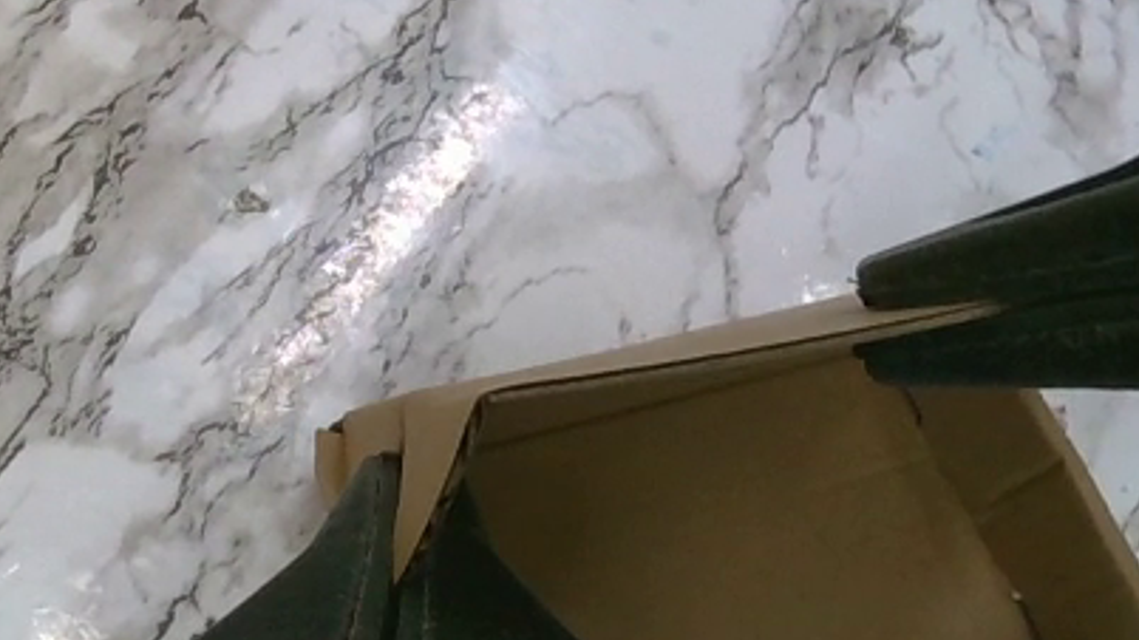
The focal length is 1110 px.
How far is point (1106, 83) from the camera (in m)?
0.273
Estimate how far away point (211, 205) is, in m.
0.220
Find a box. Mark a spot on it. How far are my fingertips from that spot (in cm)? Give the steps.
Where the fingertips would meet: pixel (413, 485), depth ≈ 14.9 cm
Box: pixel (746, 516), depth ≈ 20.1 cm
Forward = object depth - fingertip depth = 20.1 - 14.9 = 5.2 cm
Right of the fingertips ≈ 5.8 cm
Down from the fingertips ≈ 1.2 cm
Straight-line distance = √(forward² + right² + down²) = √(5.2² + 5.8² + 1.2²) = 7.9 cm
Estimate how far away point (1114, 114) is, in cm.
27.2
